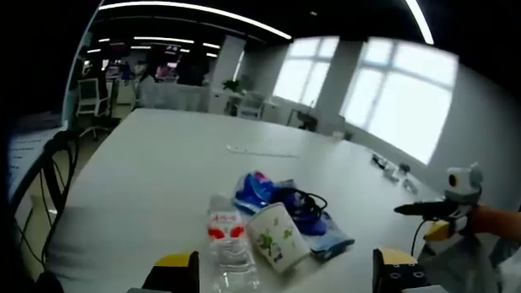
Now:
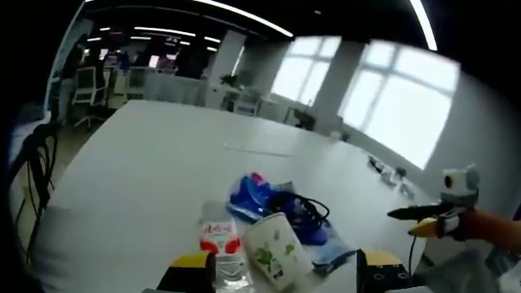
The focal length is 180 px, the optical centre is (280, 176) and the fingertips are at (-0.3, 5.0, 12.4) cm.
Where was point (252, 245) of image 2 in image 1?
[255, 231]
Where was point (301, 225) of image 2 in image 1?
[300, 217]
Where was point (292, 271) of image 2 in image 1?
[291, 255]
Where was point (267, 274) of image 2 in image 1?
[268, 258]
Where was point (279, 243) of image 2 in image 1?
[278, 228]
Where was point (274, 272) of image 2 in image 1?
[274, 255]
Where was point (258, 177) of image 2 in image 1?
[261, 175]
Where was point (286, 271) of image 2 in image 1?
[285, 254]
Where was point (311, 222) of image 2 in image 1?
[310, 213]
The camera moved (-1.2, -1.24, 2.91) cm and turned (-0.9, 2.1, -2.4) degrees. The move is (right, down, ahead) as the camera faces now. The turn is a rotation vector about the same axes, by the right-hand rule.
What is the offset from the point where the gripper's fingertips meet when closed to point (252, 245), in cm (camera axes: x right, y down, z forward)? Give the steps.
Match in image 1: (255, 231)
Lens distortion: too large to triangulate
Depth ≈ 19.9 cm
Right of the camera ≈ -3.3 cm
Down from the camera ≈ 8.1 cm
From the fingertips = (right, down, depth) − fingertips = (-3.3, 8.1, 19.9) − (-0.3, 5.0, 12.4) = (-3.0, 3.1, 7.5) cm
Between the fingers? no
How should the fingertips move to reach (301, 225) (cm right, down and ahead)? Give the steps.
Match in image 1: (300, 217)
Lens distortion: too large to triangulate
Depth ≈ 29.0 cm
Right of the camera ≈ 3.4 cm
Down from the camera ≈ 8.2 cm
From the fingertips = (right, down, depth) − fingertips = (3.4, 8.2, 29.0) − (-0.3, 5.0, 12.4) = (3.7, 3.2, 16.6) cm
Between the fingers? no
